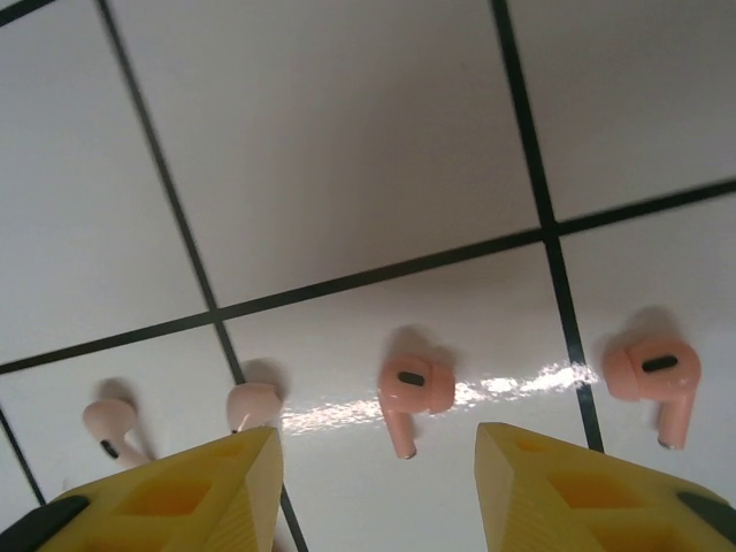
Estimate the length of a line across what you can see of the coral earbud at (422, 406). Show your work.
Physical span ≈ 1.9 cm
Edges: (381, 406), (451, 406)
Span in pixels = 451 − 381 = 70 px
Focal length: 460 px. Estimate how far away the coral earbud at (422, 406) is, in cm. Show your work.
Depth = focal length × physical span ÷ span in pixels = 460 × 1.9 ÷ 70 = 12.5 cm
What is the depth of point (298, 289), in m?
0.134
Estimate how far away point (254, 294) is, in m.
0.137
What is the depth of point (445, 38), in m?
0.111
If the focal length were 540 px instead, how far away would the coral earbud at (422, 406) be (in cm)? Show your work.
Depth = focal length × physical span ÷ span in pixels = 540 × 1.9 ÷ 70 = 14.7 cm
